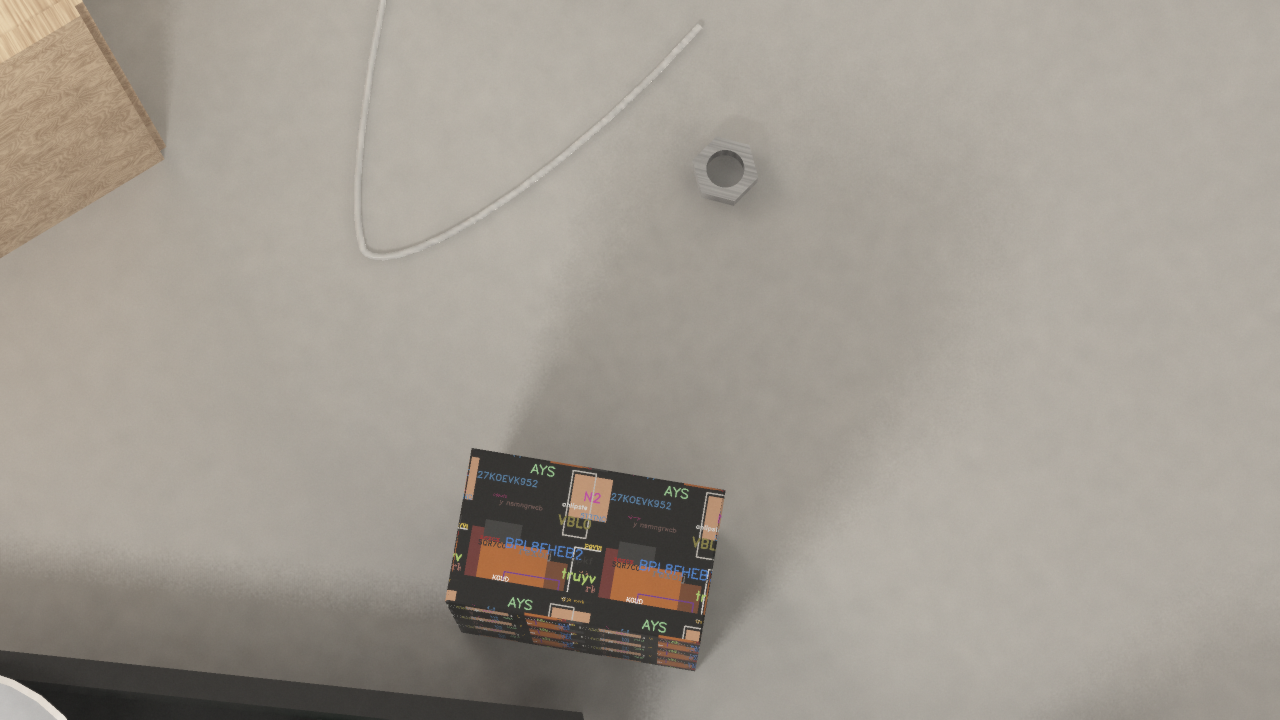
Prompt: what depth is the box at (584, 559) at
Give it in m.
Response: About 1.87m.

Prompt: Not the pixel distance, the real one: how far is the spot at (1149, 70) from the nut at (730, 150) (m)?
Response: About 0.19m.

Prompt: What's the as-the-crow-flies distance from the spot at (711, 491) to the box at (584, 559) (m)?
Response: About 0.06m.

Prompt: the camera and the spot at (514, 590) less than 1m apart?
Response: Nope.

Prompt: Quick one: depth of the nut at (730, 150) (m)?
Response: About 2.06m.

